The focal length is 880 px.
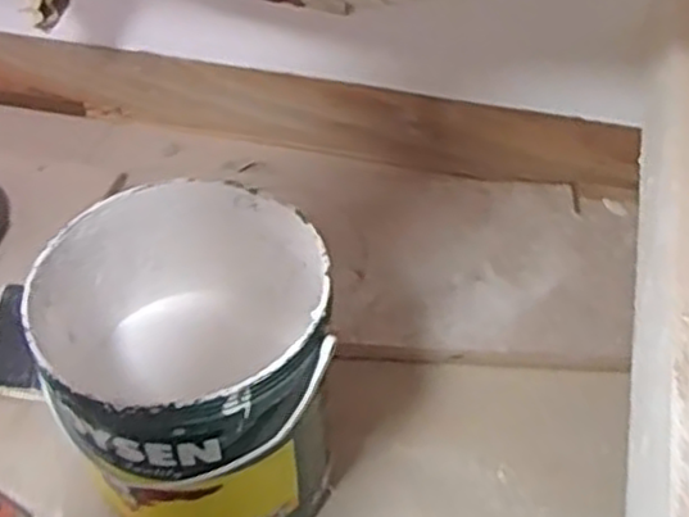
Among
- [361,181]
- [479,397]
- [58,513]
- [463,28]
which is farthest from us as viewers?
[361,181]

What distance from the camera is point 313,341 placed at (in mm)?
471

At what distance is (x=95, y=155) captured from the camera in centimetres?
83.2

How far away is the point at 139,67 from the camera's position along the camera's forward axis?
2.685ft

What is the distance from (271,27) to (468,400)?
36.5 centimetres

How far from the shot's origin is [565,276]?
2.363 feet

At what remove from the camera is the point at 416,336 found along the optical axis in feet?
2.278

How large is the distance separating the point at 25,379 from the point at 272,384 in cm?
28.6

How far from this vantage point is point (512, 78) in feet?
2.483

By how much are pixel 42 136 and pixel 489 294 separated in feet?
1.516

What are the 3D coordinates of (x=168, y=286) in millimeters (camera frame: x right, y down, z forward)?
(-120, 19, 598)

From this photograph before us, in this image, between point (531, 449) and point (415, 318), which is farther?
point (415, 318)

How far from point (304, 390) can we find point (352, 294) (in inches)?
9.88

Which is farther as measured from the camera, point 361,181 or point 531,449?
point 361,181

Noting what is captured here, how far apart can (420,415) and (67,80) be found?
1.528ft

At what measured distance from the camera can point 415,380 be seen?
0.676m

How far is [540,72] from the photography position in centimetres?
74.3

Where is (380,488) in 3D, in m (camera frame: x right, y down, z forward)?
(0.026, 0.163, 0.622)

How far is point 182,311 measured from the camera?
0.606 meters

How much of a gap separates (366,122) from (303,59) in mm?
86

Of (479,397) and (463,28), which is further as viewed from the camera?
(463,28)

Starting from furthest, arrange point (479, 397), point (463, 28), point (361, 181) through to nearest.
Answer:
point (361, 181)
point (463, 28)
point (479, 397)

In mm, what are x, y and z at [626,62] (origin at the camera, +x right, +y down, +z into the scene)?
(226, -157, 702)
